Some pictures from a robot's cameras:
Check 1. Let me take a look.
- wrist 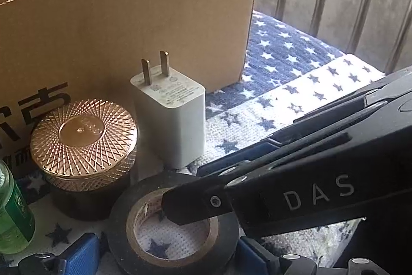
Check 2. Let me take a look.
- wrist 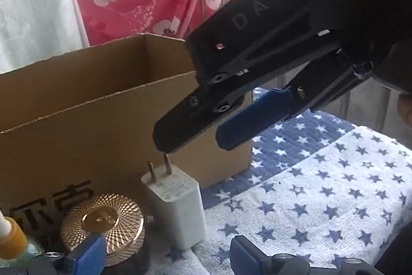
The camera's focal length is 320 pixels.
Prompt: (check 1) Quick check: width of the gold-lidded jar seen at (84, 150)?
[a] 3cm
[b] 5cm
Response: b

